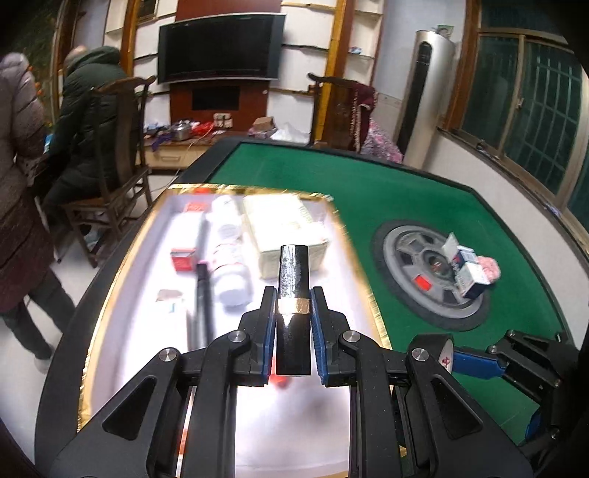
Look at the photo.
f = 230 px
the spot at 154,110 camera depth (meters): 1.83
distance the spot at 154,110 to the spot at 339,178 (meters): 2.45
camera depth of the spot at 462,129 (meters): 1.36
